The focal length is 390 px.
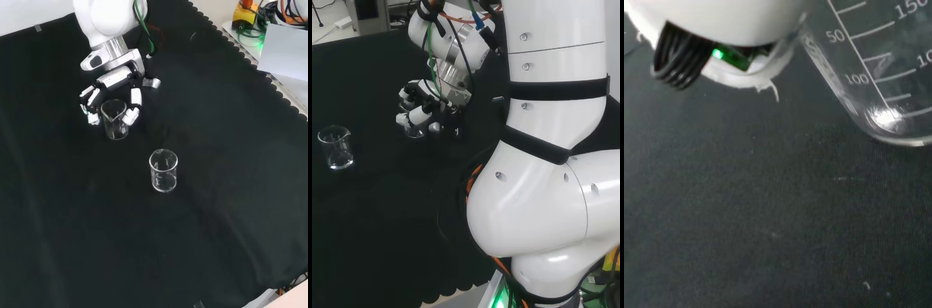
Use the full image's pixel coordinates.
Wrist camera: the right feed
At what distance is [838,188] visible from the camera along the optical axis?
15.3cm

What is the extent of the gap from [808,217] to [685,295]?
0.063 m

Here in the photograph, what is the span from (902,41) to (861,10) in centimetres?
1.5

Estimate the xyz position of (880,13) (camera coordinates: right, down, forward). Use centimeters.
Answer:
(2.7, -3.7, 10.5)

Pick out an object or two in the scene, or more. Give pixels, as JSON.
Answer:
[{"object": "beaker", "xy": [890, 70]}]

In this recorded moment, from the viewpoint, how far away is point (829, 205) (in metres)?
0.150

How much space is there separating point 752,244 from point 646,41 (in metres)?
0.391

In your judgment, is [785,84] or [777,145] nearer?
[777,145]

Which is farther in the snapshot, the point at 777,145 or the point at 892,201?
the point at 777,145

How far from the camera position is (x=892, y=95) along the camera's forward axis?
127 mm

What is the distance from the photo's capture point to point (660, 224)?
21.0cm

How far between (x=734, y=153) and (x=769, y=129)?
23mm

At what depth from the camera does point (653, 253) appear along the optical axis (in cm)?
19.7

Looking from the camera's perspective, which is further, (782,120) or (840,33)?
(782,120)

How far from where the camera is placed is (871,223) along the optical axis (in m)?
0.135

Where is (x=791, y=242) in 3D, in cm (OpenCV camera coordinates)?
(0.5, 3.4, 15.0)

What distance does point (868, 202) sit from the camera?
0.463ft

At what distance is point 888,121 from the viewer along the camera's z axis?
0.138 m
